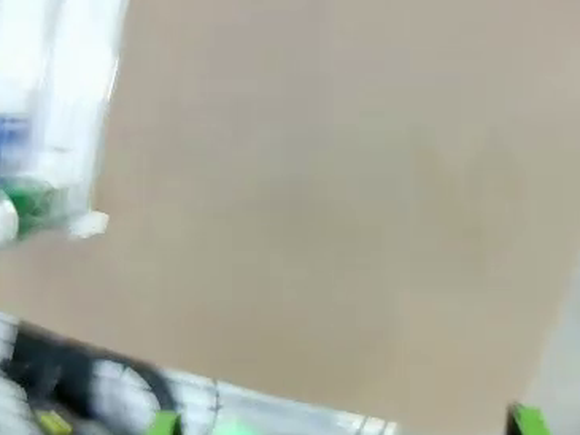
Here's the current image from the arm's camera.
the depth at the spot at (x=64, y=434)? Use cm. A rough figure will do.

around 72 cm

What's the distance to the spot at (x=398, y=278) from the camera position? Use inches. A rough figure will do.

around 21 in

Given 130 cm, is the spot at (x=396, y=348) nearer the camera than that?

yes

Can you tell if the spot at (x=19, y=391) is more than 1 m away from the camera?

no

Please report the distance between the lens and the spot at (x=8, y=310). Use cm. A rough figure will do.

around 58 cm

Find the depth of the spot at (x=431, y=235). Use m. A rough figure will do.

around 0.53 m

